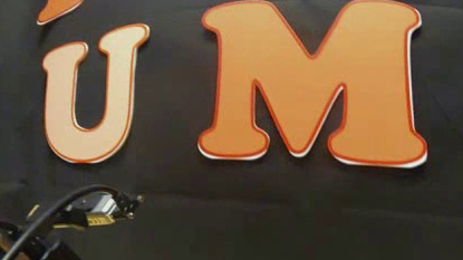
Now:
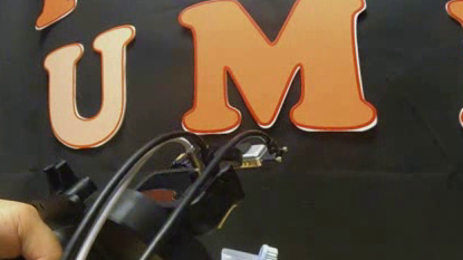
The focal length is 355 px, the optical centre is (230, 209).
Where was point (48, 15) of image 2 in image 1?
[52, 8]
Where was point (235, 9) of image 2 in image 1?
[270, 13]
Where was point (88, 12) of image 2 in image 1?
[97, 8]
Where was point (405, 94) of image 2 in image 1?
[458, 126]
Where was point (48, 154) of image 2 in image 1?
[40, 166]
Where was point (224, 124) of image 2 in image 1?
[249, 148]
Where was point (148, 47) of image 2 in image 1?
[163, 51]
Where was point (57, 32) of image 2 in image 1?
[60, 29]
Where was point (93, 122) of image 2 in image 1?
[93, 134]
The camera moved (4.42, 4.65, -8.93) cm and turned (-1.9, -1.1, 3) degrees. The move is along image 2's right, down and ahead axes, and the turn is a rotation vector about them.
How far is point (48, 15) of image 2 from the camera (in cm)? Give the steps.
In image 1: (52, 8)
Lens distortion: too large to triangulate
Estimated depth ≈ 72.9 cm
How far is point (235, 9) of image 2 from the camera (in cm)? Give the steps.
In image 1: (270, 13)
Lens distortion: too large to triangulate
Estimated depth ≈ 56.4 cm
